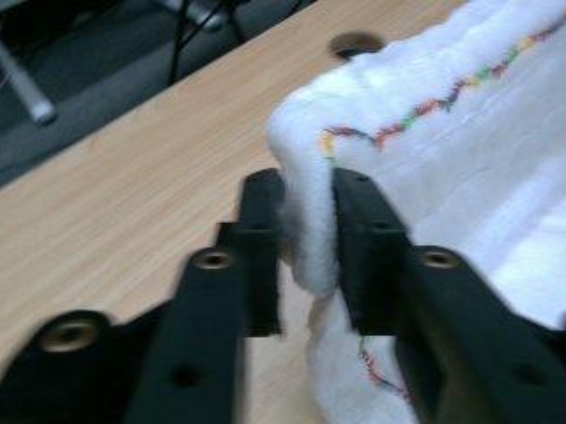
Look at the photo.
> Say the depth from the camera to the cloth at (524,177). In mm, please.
209mm.
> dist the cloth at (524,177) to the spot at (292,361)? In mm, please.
158mm.
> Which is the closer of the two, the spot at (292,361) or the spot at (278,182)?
The spot at (278,182).
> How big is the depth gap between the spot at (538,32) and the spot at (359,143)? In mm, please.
55mm.
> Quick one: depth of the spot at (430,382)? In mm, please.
69mm.
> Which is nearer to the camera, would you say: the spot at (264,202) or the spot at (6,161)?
The spot at (264,202).
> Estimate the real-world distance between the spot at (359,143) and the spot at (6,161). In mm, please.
1515mm.
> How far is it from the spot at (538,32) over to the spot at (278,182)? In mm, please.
154mm.
